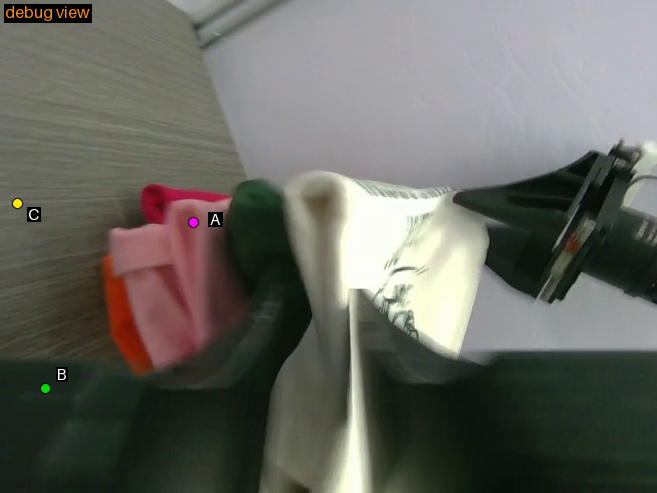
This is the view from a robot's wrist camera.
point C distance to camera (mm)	185
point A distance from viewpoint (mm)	186
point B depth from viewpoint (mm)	32
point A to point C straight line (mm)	82
